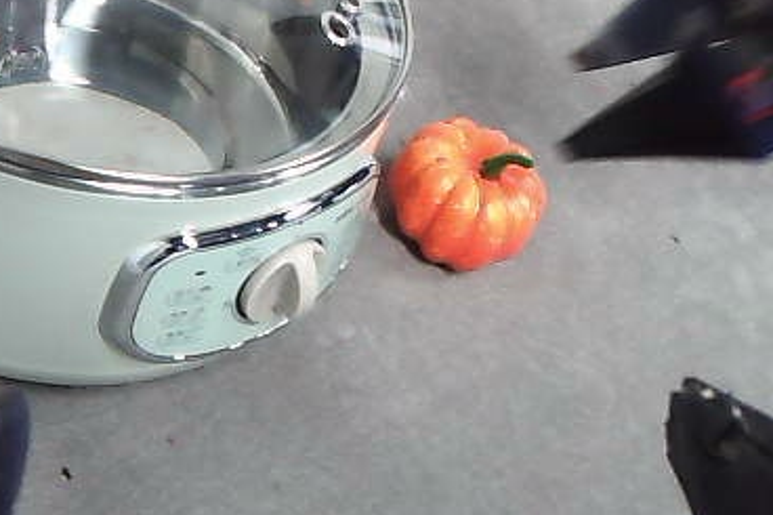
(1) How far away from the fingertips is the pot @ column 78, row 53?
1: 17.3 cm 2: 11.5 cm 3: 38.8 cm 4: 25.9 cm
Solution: 3
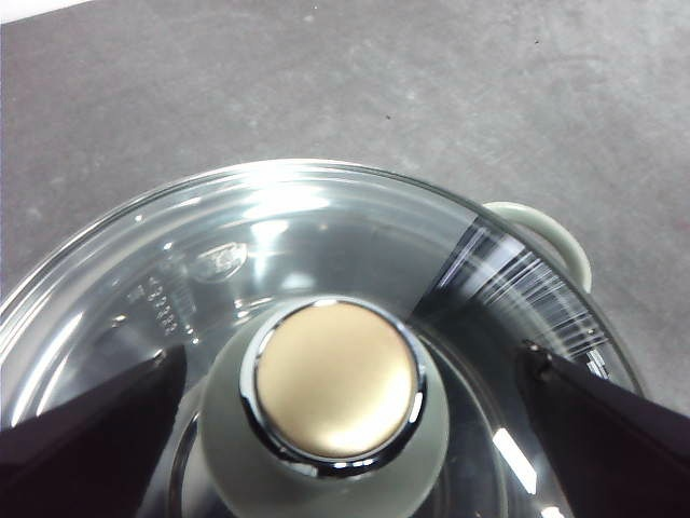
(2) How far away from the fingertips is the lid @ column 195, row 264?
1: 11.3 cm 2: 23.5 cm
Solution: 1
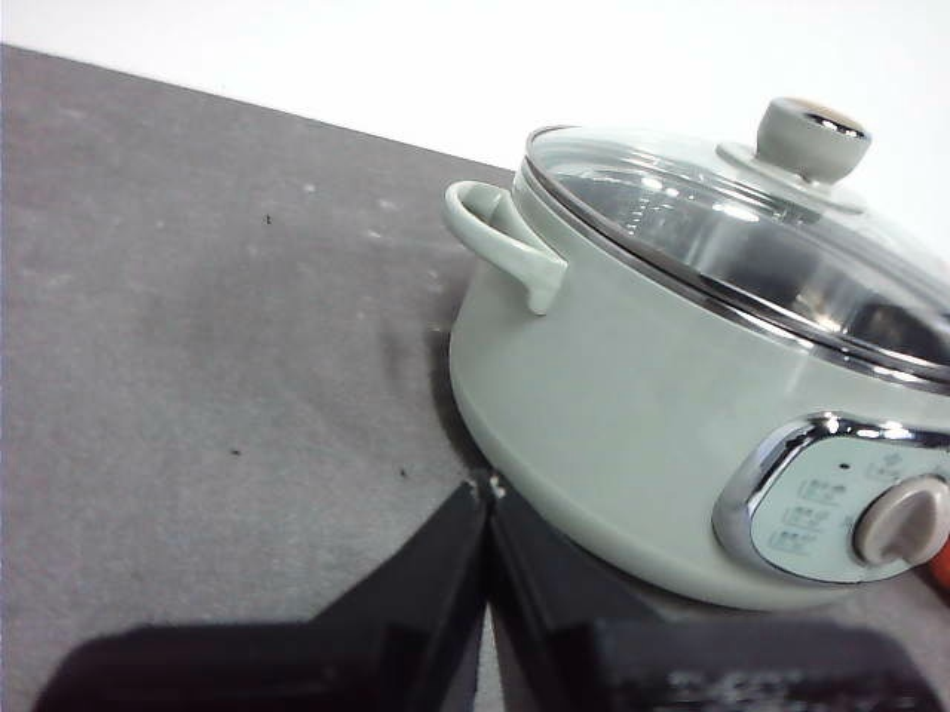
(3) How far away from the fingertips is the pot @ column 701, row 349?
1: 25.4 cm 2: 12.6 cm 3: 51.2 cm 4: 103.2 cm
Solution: 2
